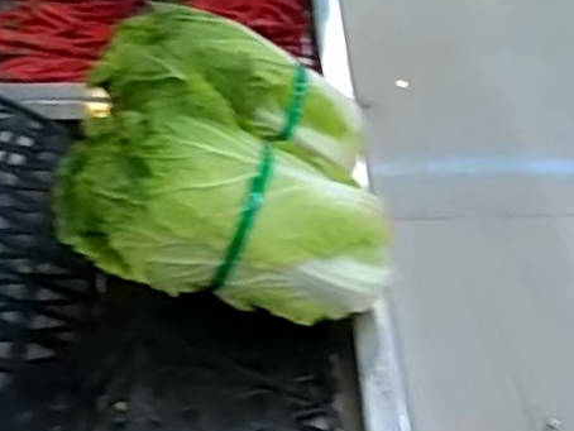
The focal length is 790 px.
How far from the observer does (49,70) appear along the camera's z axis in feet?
3.789

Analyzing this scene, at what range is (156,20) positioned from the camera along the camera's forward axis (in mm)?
788

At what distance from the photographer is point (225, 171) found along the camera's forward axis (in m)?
0.662

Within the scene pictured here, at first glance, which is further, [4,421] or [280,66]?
[280,66]

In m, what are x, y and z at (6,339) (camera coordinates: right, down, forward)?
(-0.283, 0.125, 0.775)

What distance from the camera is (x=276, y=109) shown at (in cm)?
79.9

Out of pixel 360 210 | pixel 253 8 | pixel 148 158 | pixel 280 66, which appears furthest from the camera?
pixel 253 8

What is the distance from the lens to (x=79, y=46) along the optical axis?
119.9cm

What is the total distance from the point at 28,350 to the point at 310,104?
384 mm

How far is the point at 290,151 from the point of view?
746mm

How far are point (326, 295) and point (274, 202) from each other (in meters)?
0.102

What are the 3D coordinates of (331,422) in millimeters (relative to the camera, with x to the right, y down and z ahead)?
(40, 194, 744)

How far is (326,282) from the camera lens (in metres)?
0.701

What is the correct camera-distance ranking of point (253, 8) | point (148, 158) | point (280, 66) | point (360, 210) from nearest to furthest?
1. point (148, 158)
2. point (360, 210)
3. point (280, 66)
4. point (253, 8)

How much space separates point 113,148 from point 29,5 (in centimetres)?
76.1

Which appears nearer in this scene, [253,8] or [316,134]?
[316,134]

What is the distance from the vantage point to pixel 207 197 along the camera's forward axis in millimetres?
650

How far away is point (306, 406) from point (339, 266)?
0.469ft

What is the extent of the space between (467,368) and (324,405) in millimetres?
1082

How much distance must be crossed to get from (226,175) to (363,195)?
0.444 feet

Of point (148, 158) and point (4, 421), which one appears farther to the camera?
point (4, 421)

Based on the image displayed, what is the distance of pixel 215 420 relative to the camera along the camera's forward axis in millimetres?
719

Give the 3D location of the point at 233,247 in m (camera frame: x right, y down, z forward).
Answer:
(-0.047, 0.027, 0.669)
